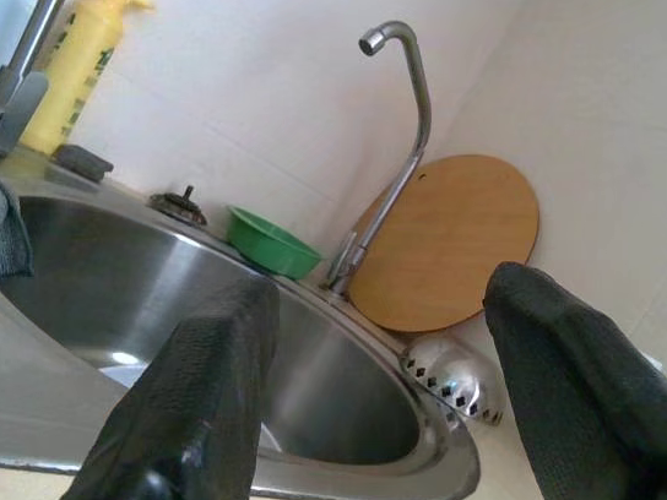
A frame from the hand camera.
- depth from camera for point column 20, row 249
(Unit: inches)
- 14.6 inches
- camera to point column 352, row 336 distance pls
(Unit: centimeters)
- 56.4 centimeters
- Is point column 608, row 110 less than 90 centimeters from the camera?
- yes
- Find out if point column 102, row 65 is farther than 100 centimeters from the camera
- no
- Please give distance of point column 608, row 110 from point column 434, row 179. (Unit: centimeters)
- 24.4 centimeters
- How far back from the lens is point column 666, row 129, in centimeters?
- 54.6 centimeters
